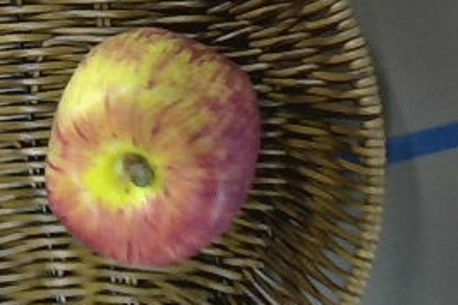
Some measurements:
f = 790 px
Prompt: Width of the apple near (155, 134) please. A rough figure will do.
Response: 0.06 m

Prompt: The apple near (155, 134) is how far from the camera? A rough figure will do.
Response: 0.23 m

